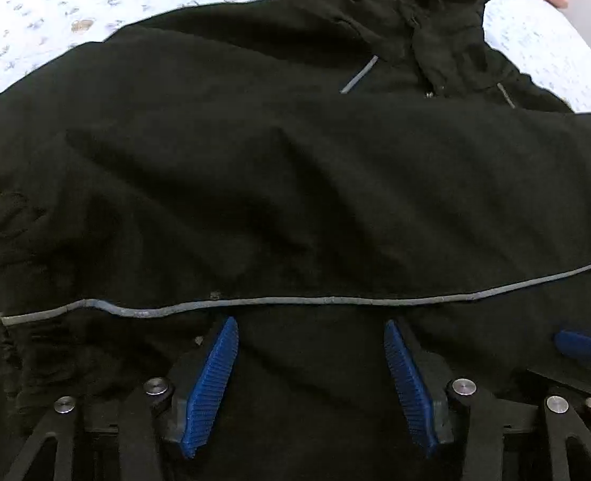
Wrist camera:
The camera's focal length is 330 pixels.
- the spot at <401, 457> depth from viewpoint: 4 inches
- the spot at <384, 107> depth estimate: 5 inches
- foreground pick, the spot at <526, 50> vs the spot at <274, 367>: the spot at <274, 367>
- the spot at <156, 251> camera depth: 5 inches
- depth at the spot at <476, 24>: 8 inches
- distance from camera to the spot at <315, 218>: 5 inches
